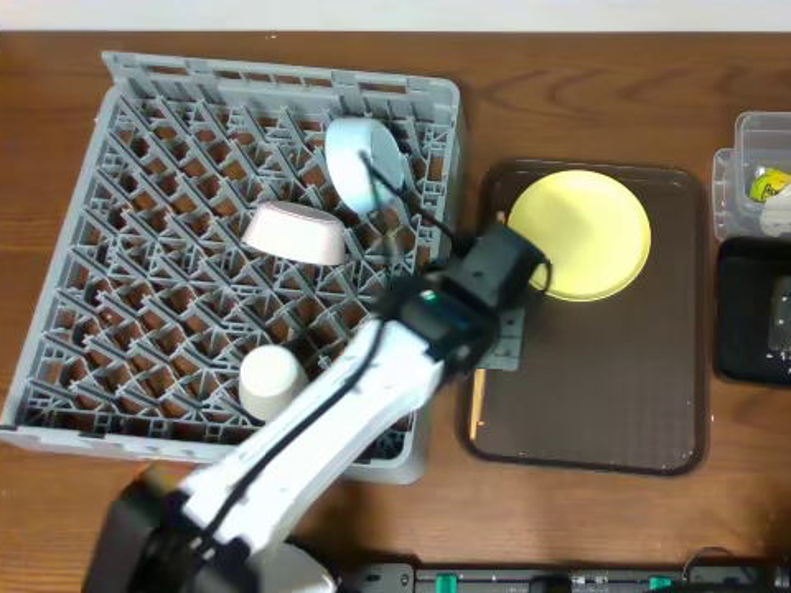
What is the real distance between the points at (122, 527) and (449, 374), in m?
0.236
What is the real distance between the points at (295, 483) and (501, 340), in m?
0.310
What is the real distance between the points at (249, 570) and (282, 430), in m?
0.087
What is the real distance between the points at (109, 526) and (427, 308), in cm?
23.9
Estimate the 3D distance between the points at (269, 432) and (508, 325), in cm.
30.5
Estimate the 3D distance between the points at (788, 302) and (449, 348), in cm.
33.2
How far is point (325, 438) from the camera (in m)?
0.464
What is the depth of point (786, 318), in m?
0.675
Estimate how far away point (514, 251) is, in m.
0.597
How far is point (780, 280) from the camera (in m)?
0.679
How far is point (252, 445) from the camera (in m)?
0.450
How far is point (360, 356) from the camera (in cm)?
50.7
